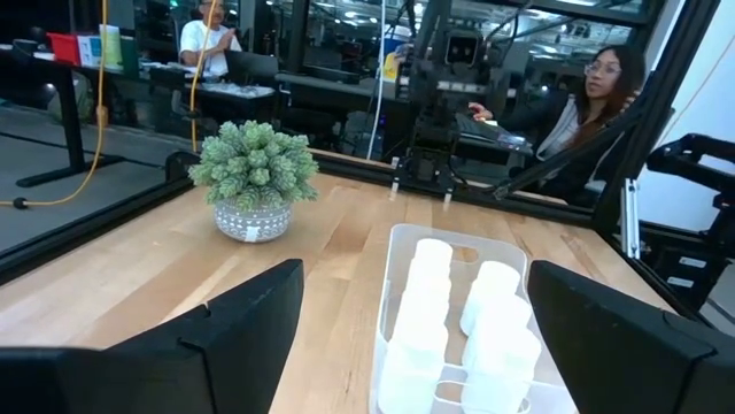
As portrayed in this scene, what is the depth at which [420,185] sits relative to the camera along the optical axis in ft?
2.447

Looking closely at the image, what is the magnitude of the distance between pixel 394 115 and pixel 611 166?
0.578m

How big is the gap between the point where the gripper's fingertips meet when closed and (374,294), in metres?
0.307

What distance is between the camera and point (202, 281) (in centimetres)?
37.8

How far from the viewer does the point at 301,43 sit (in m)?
1.076

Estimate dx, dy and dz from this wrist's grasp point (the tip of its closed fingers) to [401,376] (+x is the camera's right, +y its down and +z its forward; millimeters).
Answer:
(11, 94, 142)

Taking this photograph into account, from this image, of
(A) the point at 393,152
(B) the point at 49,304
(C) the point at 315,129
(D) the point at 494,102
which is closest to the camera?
(B) the point at 49,304

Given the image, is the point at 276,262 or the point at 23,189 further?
the point at 23,189

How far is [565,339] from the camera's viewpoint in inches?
3.35

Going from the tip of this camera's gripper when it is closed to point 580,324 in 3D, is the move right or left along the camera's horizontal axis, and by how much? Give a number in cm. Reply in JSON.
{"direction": "right", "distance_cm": 3.5}

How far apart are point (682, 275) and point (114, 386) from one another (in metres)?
0.958

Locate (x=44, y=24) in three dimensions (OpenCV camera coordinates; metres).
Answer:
(-2.266, -1.284, 2.555)

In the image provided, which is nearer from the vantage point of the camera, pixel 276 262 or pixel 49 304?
pixel 49 304

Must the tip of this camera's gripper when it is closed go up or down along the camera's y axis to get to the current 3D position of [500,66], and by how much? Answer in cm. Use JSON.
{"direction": "up", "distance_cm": 24.1}

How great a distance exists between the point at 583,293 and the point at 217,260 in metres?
0.405

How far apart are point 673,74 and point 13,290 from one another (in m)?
0.909

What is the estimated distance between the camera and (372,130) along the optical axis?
43.71 inches

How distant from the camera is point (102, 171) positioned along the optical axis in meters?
2.802

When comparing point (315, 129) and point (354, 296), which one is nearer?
point (354, 296)

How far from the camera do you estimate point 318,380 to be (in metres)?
0.290

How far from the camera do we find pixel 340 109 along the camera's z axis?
1.178 metres

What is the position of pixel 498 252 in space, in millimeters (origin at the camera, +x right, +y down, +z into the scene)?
(132, 44, 383)

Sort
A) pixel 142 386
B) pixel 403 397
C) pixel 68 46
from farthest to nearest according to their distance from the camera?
pixel 68 46
pixel 403 397
pixel 142 386

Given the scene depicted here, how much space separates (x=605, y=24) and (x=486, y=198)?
314.5 cm

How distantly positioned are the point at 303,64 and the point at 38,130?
3711 millimetres

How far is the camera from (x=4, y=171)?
2.507 metres

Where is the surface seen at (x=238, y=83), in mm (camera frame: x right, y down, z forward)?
(-770, -735, 2148)
